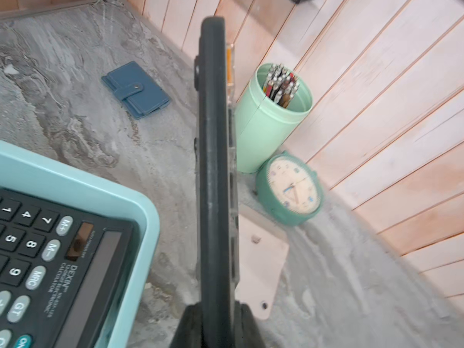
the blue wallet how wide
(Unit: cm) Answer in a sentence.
A gripper closing on the blue wallet needs an opening of about 10.6 cm.
